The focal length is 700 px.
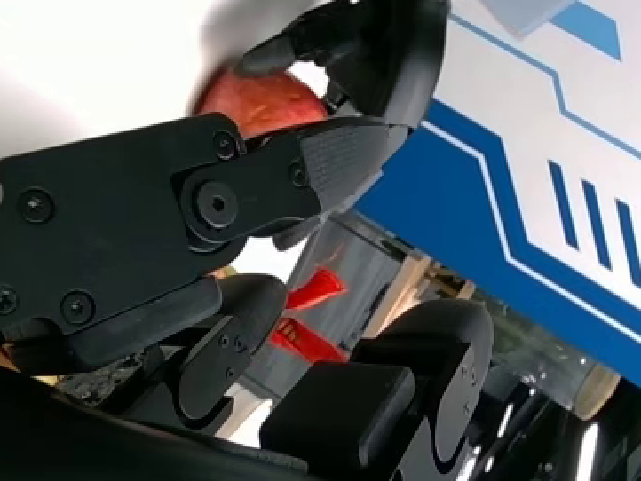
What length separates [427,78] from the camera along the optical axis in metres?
0.396

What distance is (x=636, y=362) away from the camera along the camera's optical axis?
0.984 metres

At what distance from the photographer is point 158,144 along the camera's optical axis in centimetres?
8.5

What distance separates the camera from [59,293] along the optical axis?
0.076 m

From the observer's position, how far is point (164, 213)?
85 millimetres

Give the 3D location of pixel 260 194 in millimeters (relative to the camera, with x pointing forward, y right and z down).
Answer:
(95, -8, -6)

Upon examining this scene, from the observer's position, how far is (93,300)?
0.260 feet

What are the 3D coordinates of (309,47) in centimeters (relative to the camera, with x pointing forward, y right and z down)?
(39.0, -0.5, -10.5)

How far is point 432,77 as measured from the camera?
1.312 feet

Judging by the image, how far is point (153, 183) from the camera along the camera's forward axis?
3.32 inches

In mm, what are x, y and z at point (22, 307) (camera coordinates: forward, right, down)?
(74, -31, 7)

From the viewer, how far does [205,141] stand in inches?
3.53
